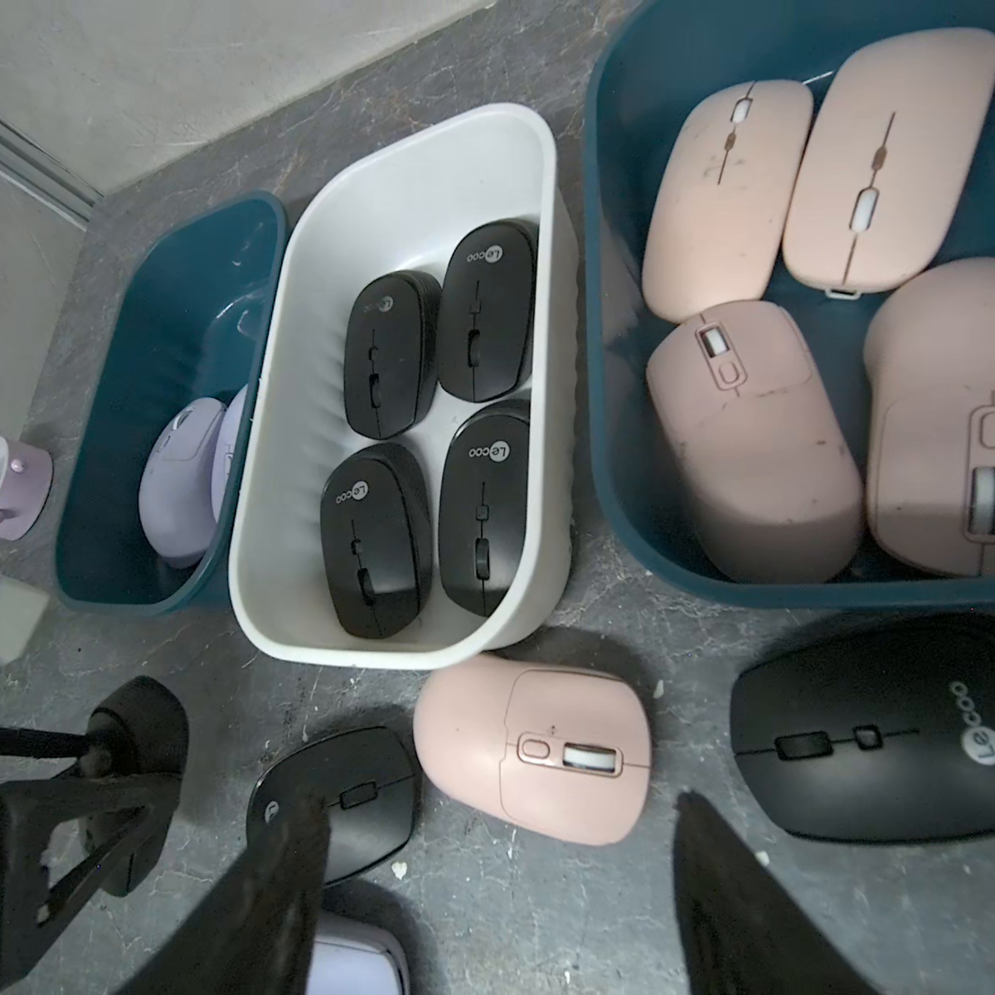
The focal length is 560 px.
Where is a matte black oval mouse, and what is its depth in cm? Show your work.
Pixel: (486, 461)
Opposite edges: (478, 613), (487, 407)
Size in the image = sqrt((487 - 478)^2 + (613 - 407)^2) = 206 px
Real size: about 8.9 cm
Depth = focal length * real size / size in the image = 560 * 8.9 / 206 = 24.2 cm
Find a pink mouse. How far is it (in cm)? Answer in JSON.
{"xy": [530, 737], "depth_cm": 21.0}
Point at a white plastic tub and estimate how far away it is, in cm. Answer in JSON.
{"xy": [469, 174], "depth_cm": 29.0}
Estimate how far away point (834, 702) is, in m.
0.177
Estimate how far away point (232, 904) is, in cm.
6.8
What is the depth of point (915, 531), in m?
0.178
